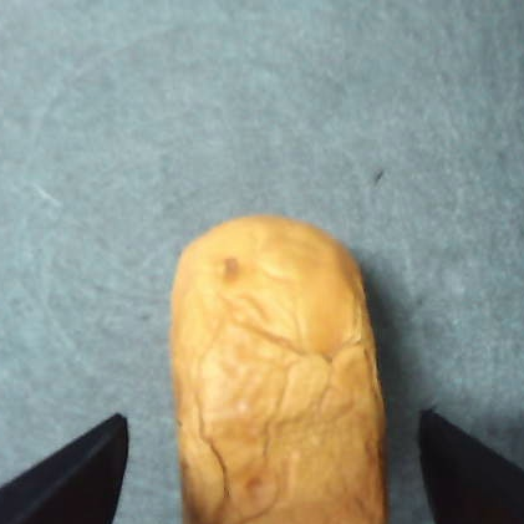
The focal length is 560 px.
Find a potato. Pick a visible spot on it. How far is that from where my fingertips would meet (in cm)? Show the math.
Where the fingertips would meet: pixel (277, 431), depth ≈ 12.3 cm
Potato: pixel (278, 392), depth ≈ 11.6 cm
Ahead = object depth - fingertip depth = 11.6 - 12.3 = -0.7 cm
Right of the fingertips ≈ 0.0 cm
Down from the fingertips ≈ -1.0 cm
Distance = √(ahead² + right² + down²) = √((-0.7)² + 0.0² + (-1.0)²) = 1.2 cm
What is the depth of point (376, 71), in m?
0.17
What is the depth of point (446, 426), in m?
0.11
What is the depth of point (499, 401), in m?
0.16
